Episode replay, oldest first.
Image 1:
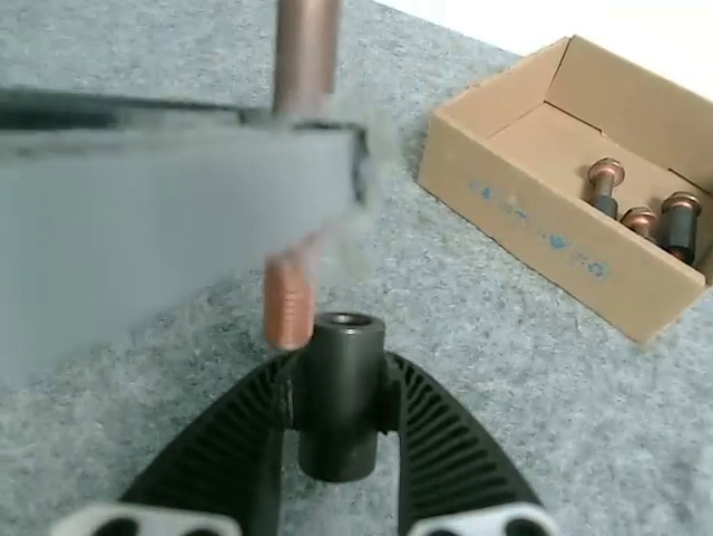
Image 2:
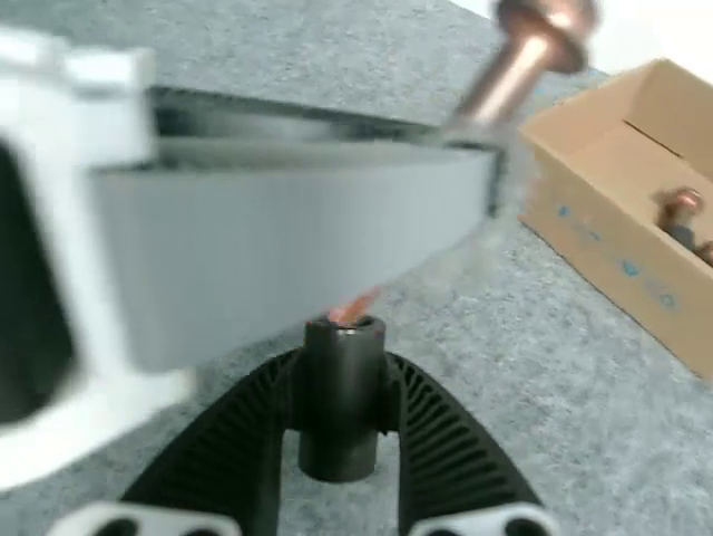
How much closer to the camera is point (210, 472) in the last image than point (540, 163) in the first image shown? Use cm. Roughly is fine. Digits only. 25
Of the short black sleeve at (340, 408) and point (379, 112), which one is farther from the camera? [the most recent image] point (379, 112)
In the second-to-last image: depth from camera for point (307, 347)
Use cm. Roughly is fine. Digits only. 11
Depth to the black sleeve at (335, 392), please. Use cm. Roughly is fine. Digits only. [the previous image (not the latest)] 11
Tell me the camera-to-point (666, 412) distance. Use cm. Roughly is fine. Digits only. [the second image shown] 24
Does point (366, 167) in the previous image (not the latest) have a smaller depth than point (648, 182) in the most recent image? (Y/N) Y
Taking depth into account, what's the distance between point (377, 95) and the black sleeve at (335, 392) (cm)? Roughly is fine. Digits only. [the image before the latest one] 29
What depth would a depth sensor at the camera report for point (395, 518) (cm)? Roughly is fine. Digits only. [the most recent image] 19
